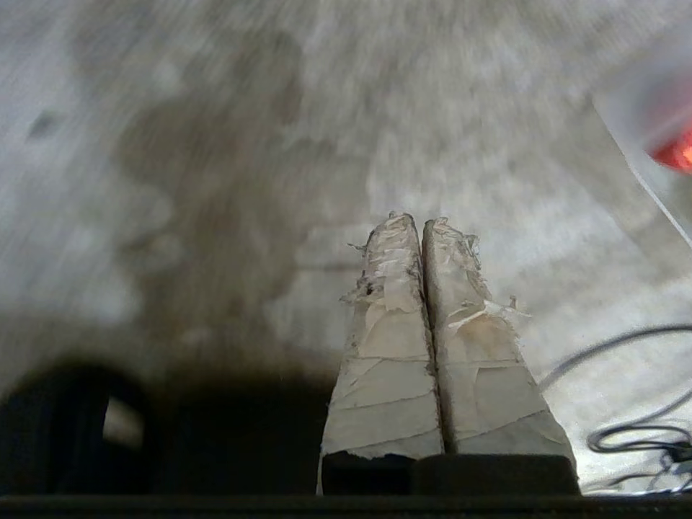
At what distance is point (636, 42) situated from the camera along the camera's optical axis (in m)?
0.276

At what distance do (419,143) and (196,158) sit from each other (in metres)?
0.149

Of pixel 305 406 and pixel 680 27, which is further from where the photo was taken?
pixel 305 406

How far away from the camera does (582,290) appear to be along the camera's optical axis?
44.5cm

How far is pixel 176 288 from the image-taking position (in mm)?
392

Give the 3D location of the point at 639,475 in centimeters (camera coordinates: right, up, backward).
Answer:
(61.8, -45.6, -92.5)

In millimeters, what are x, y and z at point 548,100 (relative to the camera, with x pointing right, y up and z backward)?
(135, 106, -299)

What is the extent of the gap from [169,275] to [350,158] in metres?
0.179

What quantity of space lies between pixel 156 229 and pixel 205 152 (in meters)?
0.079

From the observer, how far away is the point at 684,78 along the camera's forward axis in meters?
0.295

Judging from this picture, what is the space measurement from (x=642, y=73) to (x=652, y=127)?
0.049 meters

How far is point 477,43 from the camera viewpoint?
27.0 cm

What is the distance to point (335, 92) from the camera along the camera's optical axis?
0.938ft

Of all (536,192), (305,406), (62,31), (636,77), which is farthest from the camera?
(305,406)

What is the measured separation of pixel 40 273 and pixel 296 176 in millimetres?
215

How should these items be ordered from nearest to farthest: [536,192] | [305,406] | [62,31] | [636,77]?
[62,31] → [636,77] → [536,192] → [305,406]

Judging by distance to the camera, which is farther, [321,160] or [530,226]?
[530,226]

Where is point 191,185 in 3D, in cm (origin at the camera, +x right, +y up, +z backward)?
(-10.5, 5.1, -32.4)

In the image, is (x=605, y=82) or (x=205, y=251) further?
(x=205, y=251)

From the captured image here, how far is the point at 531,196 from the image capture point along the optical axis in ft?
1.166

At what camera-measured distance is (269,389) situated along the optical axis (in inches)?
20.14

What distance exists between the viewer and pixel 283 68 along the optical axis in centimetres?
27.4

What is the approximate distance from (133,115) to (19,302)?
0.208 m
